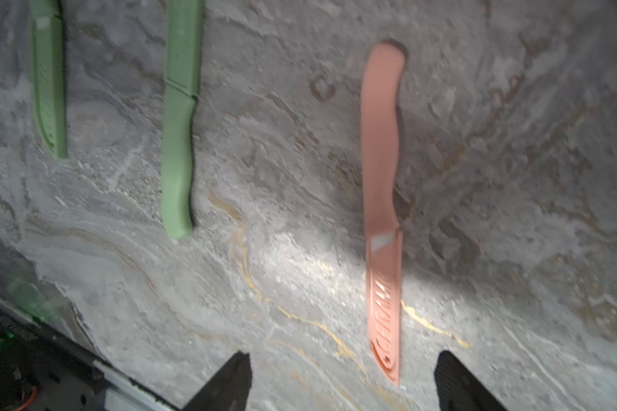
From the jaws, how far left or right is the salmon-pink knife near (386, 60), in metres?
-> right: 0.020 metres
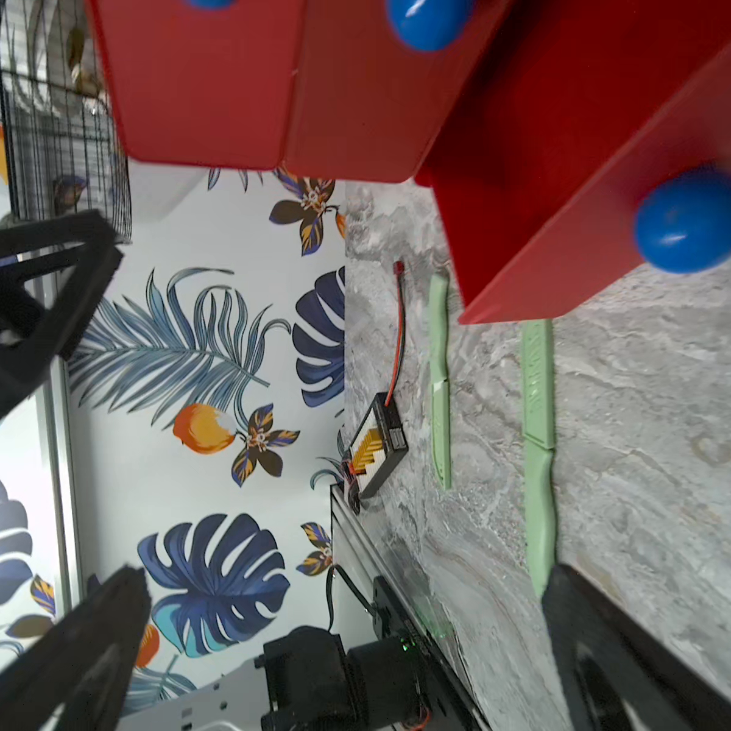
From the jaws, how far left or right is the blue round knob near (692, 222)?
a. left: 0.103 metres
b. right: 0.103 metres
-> b.
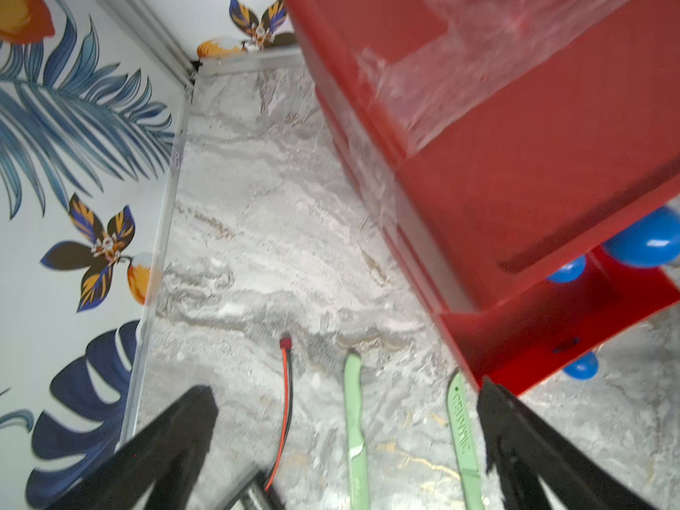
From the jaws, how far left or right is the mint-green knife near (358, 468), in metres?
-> right: 0.011 metres
